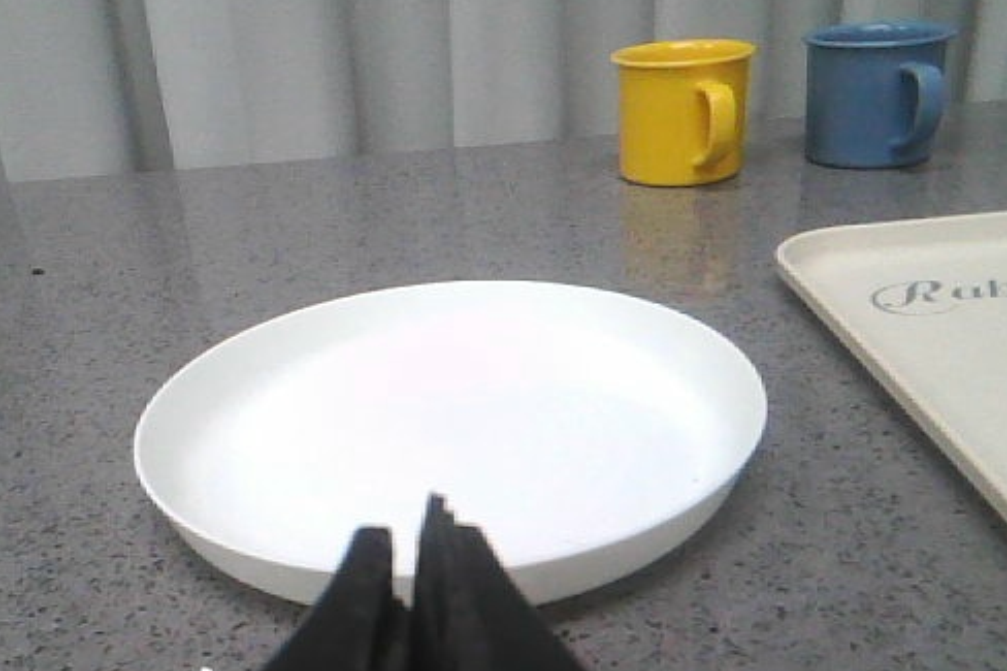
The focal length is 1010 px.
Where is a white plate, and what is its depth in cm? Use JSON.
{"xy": [582, 422], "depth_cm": 32.3}
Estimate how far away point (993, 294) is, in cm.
38.1
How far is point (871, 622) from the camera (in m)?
0.225
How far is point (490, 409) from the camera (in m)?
0.336
